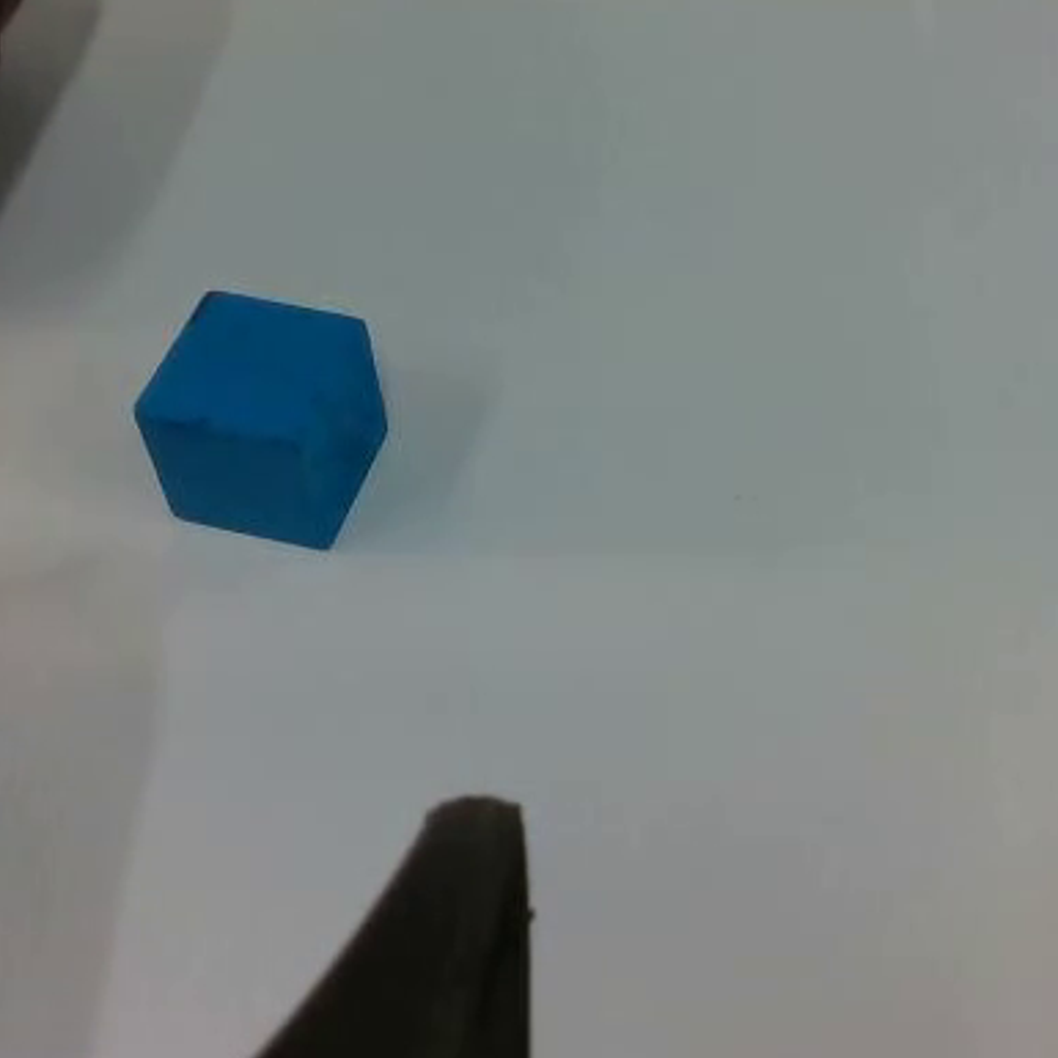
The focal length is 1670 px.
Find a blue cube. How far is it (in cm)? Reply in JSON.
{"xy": [265, 419], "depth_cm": 44.9}
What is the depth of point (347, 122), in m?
0.60
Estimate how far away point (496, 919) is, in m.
0.10
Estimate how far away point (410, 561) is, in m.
0.48
